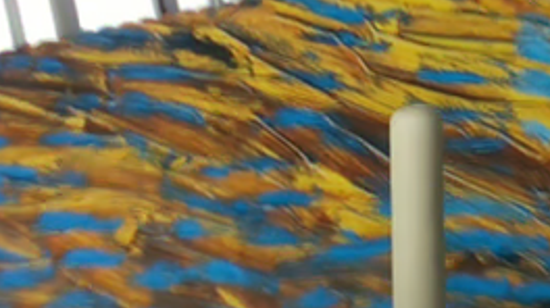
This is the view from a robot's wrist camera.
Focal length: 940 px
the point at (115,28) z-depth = 381 mm
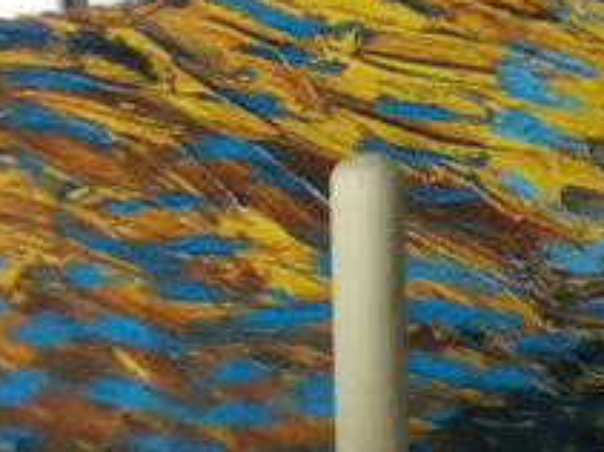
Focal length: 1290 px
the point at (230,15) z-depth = 414 mm
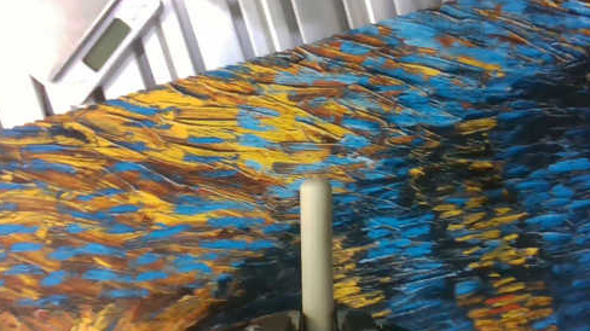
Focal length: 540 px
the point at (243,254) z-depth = 436 mm
